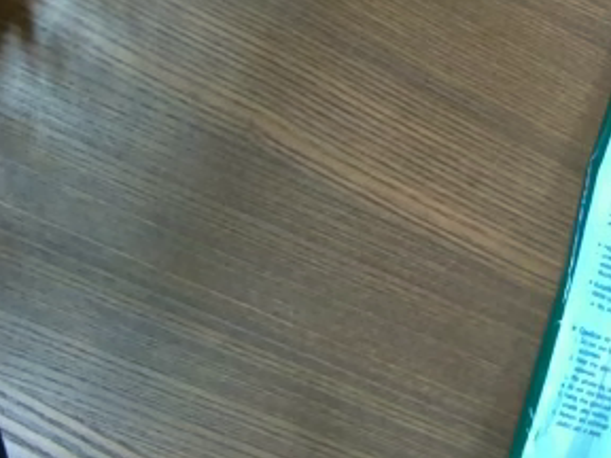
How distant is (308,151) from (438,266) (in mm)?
68

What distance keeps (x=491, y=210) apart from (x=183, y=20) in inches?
5.61

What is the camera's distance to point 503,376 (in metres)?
0.267

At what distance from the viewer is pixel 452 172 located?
0.270 m

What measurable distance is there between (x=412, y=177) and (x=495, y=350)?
7.6 centimetres

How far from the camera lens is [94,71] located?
27.0 cm

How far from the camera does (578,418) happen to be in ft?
0.827

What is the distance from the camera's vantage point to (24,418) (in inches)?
10.45

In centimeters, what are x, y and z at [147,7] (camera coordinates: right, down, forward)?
(-6.1, -8.7, 27.1)

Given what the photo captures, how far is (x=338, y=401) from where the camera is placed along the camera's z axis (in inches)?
10.49

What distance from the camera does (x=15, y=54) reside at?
0.270 metres

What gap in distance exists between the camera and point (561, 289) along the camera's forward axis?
26.6 centimetres

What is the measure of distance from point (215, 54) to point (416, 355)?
141 mm

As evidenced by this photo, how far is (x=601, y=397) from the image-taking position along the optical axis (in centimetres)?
25.1

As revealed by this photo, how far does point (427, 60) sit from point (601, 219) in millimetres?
93

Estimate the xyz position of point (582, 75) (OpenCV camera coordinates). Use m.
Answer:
(0.114, -0.063, 0.272)

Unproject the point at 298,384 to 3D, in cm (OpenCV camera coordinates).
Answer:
(-0.2, 5.9, 26.7)
